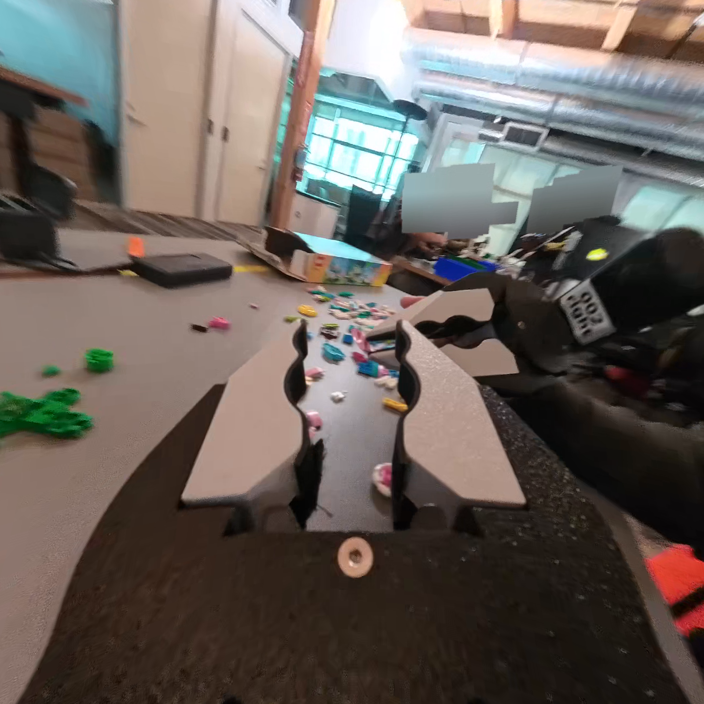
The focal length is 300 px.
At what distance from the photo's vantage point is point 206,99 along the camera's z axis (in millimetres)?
3566

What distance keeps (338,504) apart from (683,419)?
139.37 inches

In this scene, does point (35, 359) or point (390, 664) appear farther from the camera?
point (35, 359)

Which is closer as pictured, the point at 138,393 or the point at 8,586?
the point at 8,586

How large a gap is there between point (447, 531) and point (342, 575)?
2.4 centimetres

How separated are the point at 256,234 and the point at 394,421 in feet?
15.942

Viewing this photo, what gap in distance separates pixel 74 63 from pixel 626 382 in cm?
590.1

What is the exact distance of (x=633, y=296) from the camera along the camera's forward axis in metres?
0.172

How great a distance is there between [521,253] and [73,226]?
12.560ft

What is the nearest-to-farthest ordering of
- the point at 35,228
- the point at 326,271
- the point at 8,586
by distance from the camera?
1. the point at 8,586
2. the point at 35,228
3. the point at 326,271

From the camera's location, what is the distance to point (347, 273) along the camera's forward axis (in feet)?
2.163

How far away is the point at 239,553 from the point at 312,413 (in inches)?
7.54

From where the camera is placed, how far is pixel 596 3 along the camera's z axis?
2.631 m

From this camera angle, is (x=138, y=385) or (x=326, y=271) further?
(x=326, y=271)

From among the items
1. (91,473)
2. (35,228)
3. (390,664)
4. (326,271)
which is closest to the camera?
(390,664)

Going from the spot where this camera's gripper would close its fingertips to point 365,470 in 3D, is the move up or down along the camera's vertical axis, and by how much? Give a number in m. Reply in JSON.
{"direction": "down", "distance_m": 0.101}

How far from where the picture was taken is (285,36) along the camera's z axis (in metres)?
4.004

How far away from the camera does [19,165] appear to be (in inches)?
51.43

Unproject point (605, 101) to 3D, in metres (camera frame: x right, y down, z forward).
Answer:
(3.109, -3.073, 3.628)

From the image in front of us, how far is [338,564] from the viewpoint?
0.049m

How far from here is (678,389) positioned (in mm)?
2029

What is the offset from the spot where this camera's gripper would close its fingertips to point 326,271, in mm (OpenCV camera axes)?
(-53, -151, 461)

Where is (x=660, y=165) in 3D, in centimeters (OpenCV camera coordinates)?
(476.1, -288.0, 456.3)

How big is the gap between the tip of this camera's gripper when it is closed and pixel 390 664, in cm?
12.6

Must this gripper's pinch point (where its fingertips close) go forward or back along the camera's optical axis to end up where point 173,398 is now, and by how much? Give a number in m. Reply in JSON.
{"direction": "forward", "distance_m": 0.063}

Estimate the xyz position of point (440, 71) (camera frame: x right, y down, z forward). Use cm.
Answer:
(134.3, -426.8, 449.7)

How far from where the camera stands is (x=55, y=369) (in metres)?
0.199
